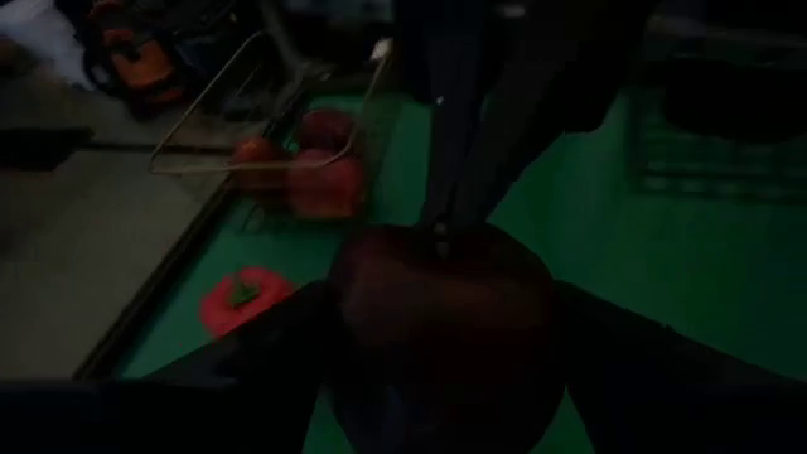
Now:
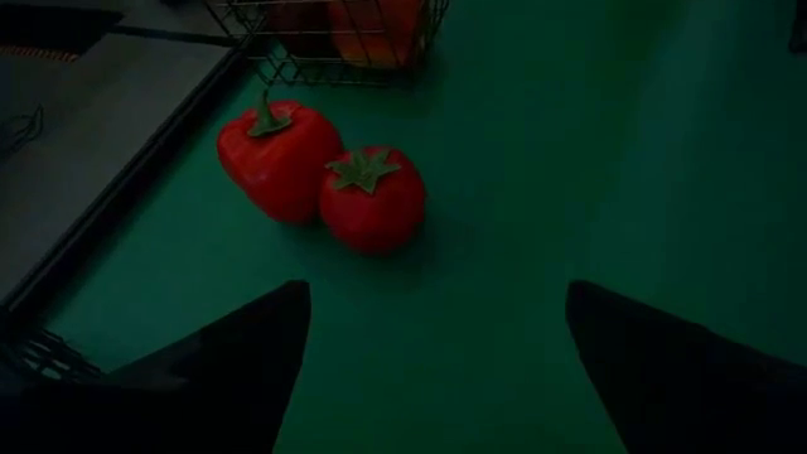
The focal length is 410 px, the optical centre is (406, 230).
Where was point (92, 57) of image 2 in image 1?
[63, 174]
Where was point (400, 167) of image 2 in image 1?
hidden
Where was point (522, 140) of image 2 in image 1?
hidden
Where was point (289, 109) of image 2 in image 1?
[258, 276]
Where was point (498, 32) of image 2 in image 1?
[425, 178]
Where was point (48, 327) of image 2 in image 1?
out of view
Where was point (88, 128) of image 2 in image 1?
[58, 243]
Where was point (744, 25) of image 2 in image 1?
[604, 167]
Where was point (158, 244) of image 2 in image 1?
hidden
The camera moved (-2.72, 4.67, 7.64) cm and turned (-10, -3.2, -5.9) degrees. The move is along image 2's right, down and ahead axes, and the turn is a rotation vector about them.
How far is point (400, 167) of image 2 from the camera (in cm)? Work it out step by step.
Match in image 1: hidden, so can't triangulate
Depth by eye ≈ 23.6 cm
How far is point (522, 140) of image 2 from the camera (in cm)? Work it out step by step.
Match in image 1: hidden, so can't triangulate
Depth by eye ≈ 30.3 cm
